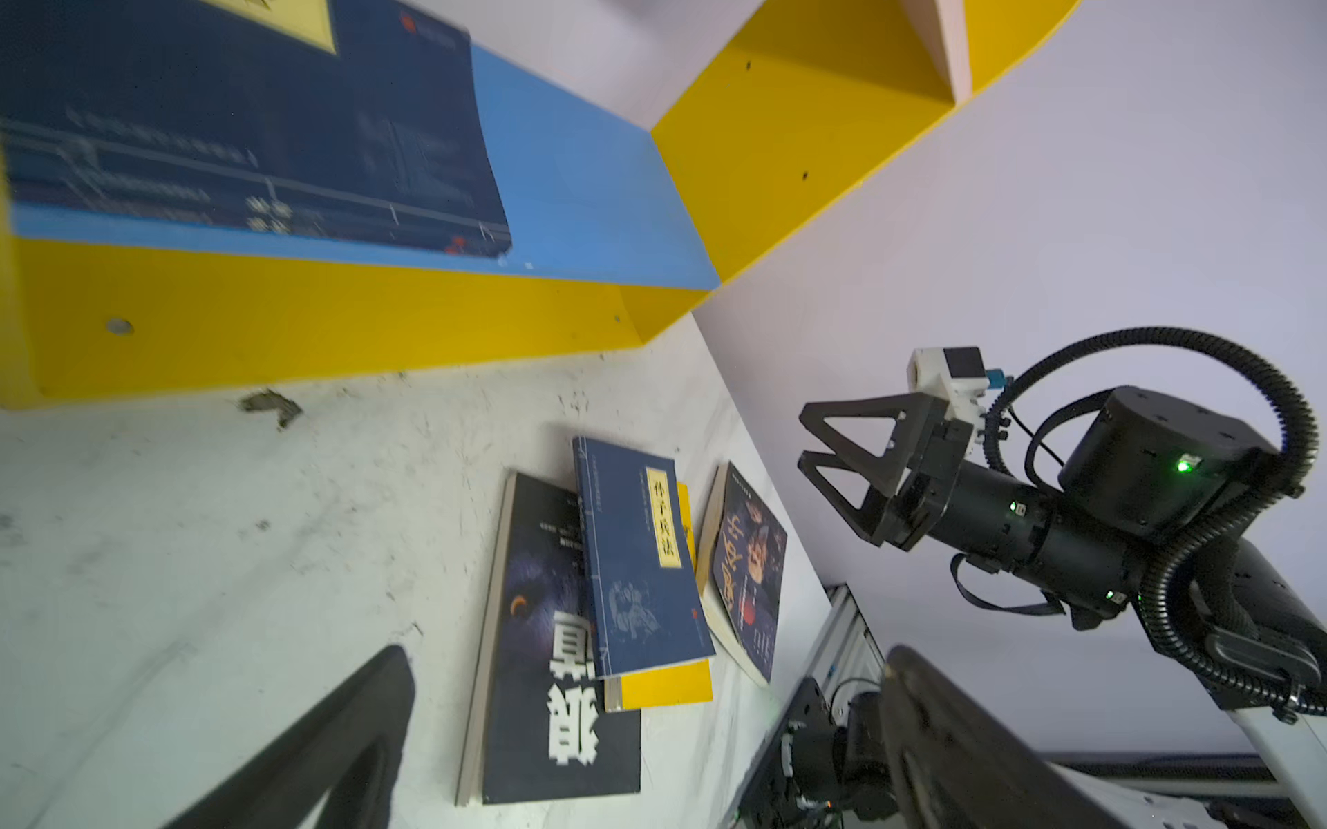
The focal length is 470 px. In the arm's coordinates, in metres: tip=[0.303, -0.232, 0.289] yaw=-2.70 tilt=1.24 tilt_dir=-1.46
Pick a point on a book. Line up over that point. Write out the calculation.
Book: at (652, 631)
Where the gripper would land: (300, 746)
Error right in the picture ≈ 0.217 m
Error up in the picture ≈ 0.078 m
Picture right, in the arm's axes = (cos(yaw), sin(yaw)) = (cos(-2.70), sin(-2.70)) = (-0.904, -0.427)
Picture up, in the arm's axes = (-sin(yaw), cos(yaw)) = (0.427, -0.904)
Move = error right × picture right + error up × picture up = 0.217 × (-0.904, -0.427) + 0.078 × (0.427, -0.904) = (-0.163, -0.163) m
New position = tip + move = (0.303, -0.232) + (-0.163, -0.163) = (0.140, -0.395) m
Length of the move = √((-0.163)² + (-0.163)²) = 0.231 m
Lined up before moving (within 0.02 m)? 0.231 ≥ 0.02, so no
